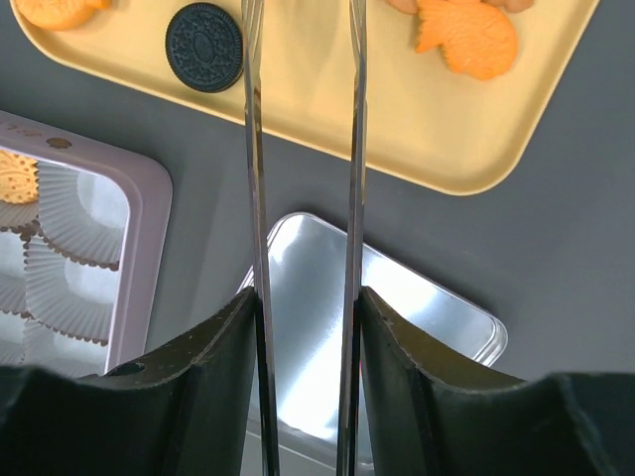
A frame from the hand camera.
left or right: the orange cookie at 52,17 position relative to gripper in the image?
left
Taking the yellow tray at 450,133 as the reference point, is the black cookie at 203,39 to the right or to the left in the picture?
left
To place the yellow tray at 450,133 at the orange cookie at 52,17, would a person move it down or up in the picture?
up
